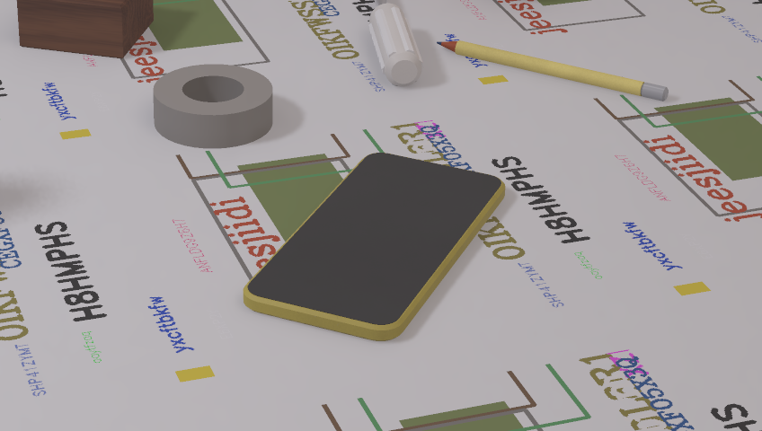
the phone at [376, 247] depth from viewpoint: 36 in
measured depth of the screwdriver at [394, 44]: 42 in
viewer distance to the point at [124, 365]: 33 in
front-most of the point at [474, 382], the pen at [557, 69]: the point at [474, 382]
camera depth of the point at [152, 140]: 40 in
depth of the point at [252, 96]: 40 in
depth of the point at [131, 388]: 32 in
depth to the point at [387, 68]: 42 in
